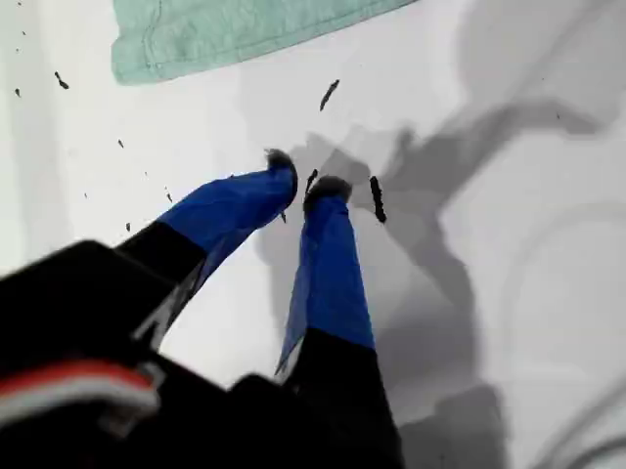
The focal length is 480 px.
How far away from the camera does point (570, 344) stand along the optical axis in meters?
0.146

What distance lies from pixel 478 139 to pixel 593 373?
0.251 feet

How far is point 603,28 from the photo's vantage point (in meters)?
0.118

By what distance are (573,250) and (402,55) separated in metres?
0.077

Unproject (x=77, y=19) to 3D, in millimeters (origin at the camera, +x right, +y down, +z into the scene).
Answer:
(-118, -110, 246)

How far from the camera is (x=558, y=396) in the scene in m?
0.151

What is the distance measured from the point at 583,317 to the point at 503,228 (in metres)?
0.034

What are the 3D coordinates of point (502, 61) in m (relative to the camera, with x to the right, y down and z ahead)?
(0.053, -0.048, 0.134)

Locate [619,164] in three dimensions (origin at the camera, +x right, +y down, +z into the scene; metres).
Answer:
(0.081, -0.018, 0.126)

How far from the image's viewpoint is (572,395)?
0.490 feet

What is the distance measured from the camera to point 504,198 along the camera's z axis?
14.3cm

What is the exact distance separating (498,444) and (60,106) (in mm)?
262

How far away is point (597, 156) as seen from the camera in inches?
5.06

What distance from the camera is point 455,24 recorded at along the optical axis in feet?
0.453

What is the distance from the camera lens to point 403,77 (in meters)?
0.149

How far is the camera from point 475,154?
144mm
